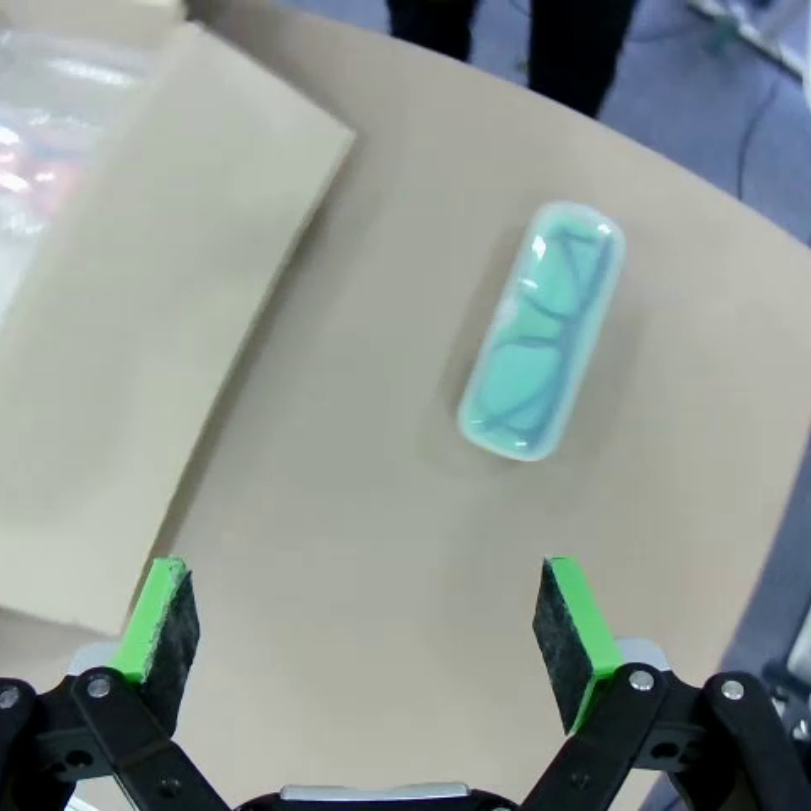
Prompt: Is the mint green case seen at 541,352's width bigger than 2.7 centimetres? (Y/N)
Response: Y.

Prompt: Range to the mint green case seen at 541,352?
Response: 35.1 centimetres.

